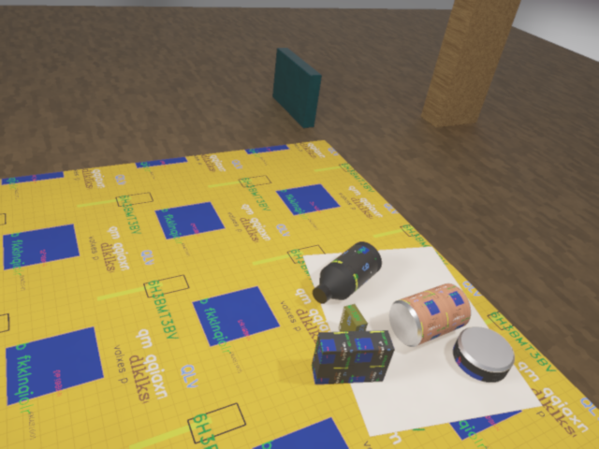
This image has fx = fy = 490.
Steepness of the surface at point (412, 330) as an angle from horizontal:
90°
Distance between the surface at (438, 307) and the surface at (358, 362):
16.1 centimetres
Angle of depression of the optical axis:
37°
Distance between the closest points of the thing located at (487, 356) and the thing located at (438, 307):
0.6 centimetres
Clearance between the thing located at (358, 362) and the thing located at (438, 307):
5.6 centimetres
